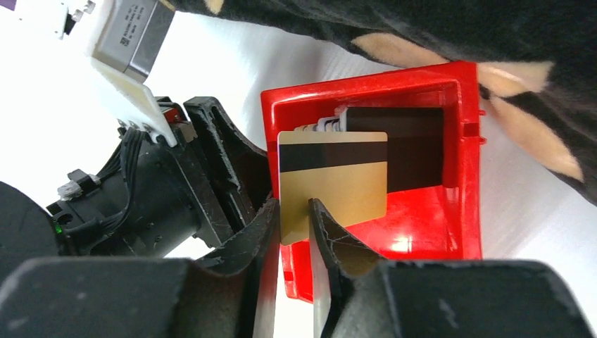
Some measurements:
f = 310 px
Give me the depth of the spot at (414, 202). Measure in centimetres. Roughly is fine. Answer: 24 cm or so.
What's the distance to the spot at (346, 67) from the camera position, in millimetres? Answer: Roughly 242 mm.
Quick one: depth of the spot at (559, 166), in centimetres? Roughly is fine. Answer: Somewhere near 19 cm.
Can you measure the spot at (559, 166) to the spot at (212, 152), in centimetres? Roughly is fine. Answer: I get 21 cm.
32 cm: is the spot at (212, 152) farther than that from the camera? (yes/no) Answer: no
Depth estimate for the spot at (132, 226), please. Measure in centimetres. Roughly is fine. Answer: About 15 cm.
